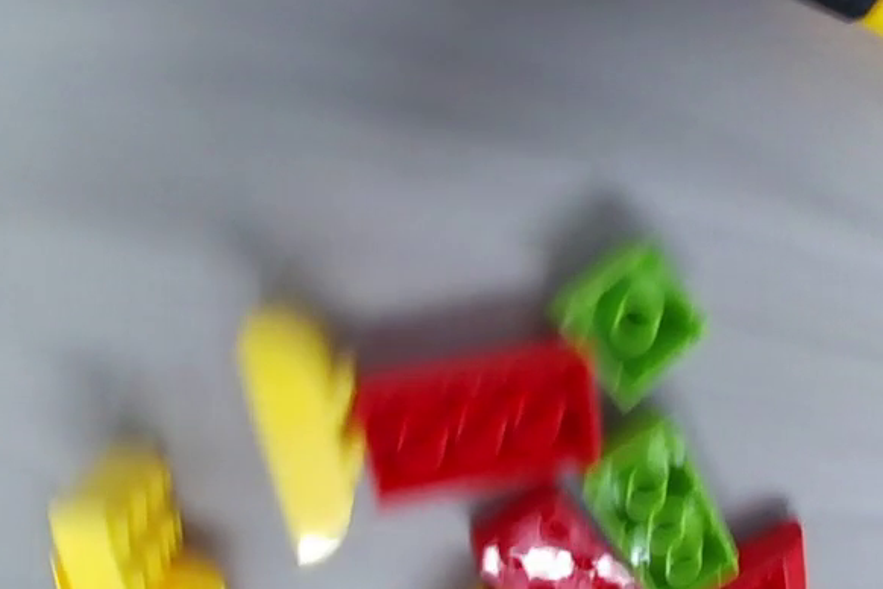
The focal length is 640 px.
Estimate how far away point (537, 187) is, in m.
0.178
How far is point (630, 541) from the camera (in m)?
0.189
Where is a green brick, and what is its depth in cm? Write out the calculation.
Location: (627, 310)
Edge pixels: (592, 269), (668, 366)
Span in the image = sqrt((668 - 592)**2 + (366 - 269)**2) = 123 px
Real span ~ 3.4 cm
Distance = focal length * real span / span in the image = 640 * 3.4 / 123 = 17.7 cm
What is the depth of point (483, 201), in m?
0.175
